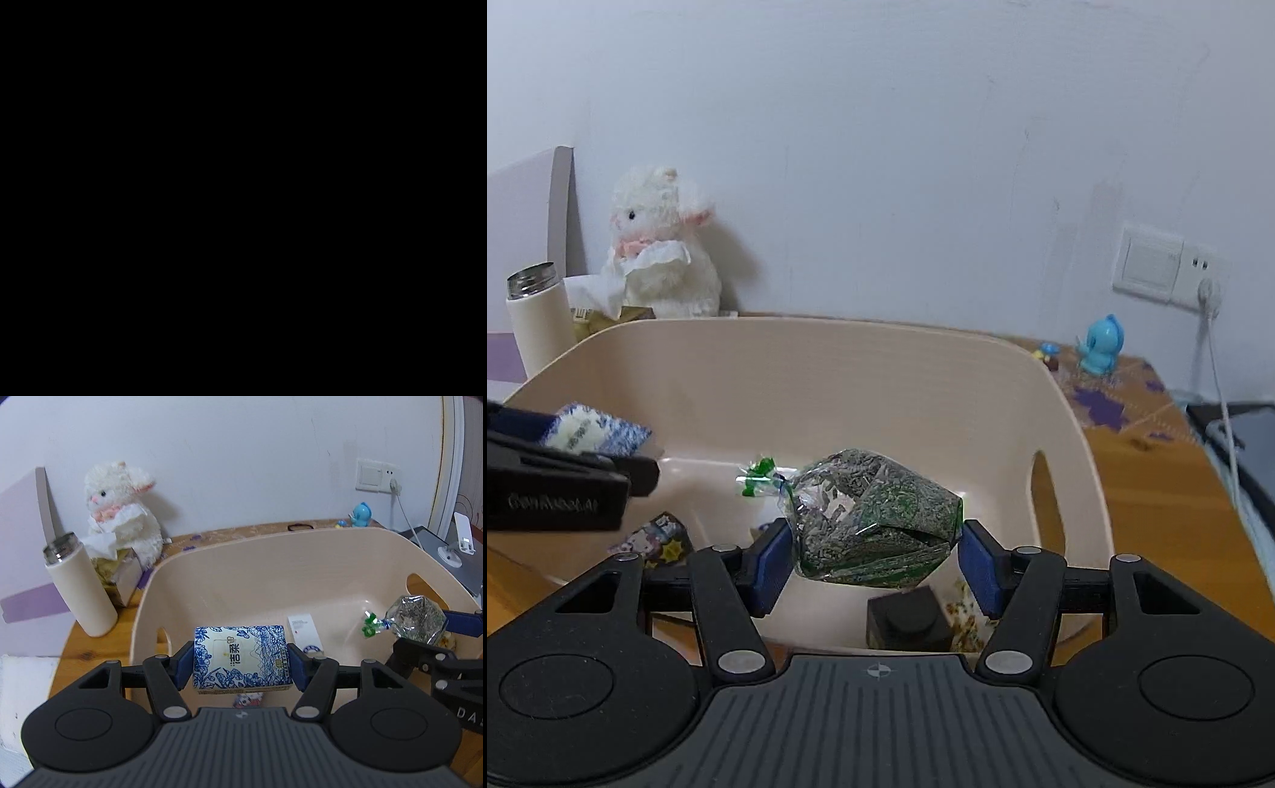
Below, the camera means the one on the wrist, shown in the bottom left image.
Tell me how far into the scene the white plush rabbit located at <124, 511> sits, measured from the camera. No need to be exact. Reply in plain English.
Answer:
It's roughly 14 inches from the lens.
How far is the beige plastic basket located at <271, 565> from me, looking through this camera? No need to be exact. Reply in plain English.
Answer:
10 inches.
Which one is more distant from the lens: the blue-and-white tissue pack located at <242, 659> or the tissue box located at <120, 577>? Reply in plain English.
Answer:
The tissue box is farther.
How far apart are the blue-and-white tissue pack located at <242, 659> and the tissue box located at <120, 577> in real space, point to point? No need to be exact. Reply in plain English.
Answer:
Roughly 11 inches in a straight line.
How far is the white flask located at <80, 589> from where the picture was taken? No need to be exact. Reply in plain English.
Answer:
Its depth is about 10 inches.
